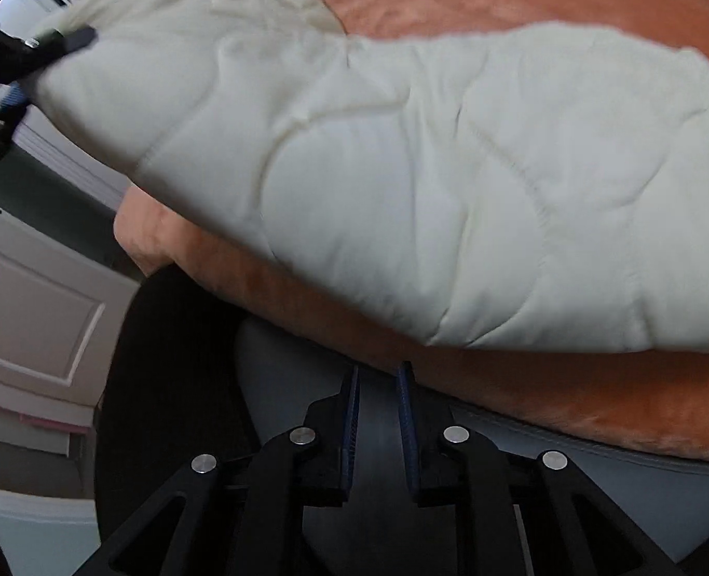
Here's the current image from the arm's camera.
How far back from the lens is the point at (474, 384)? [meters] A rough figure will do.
0.14

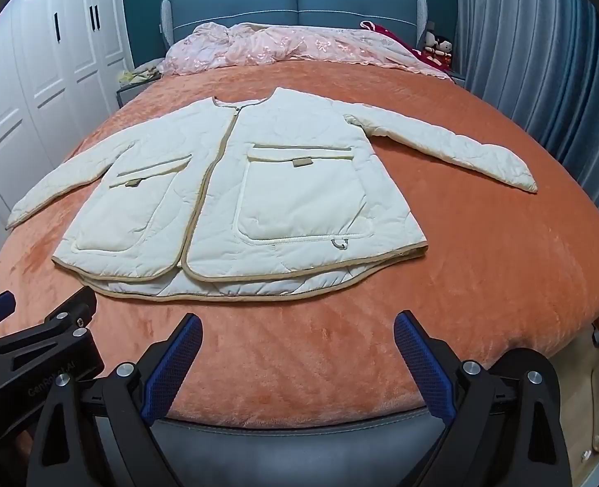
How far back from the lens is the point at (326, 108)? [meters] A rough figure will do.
0.49

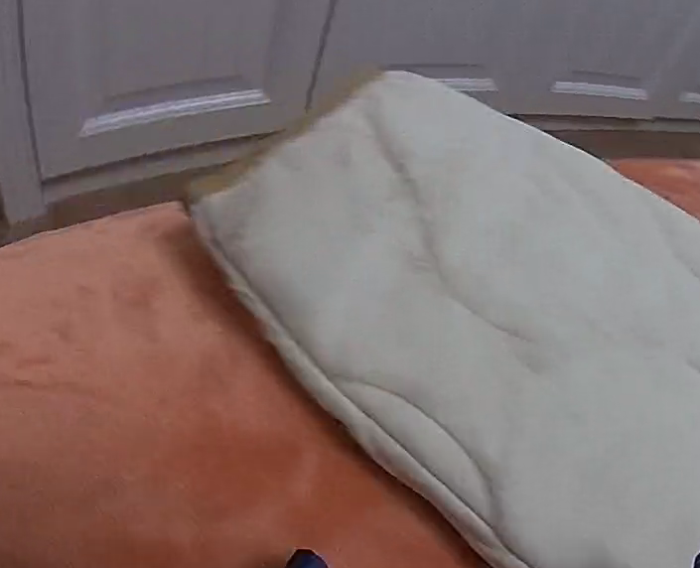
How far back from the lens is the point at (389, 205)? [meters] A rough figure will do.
0.18

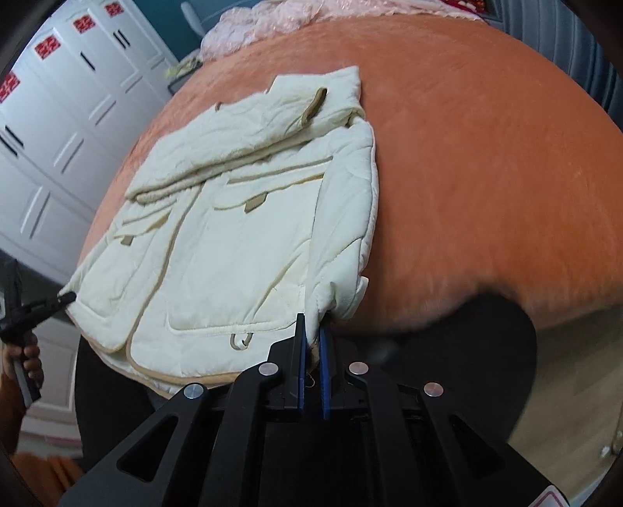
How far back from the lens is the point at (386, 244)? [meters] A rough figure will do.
0.21

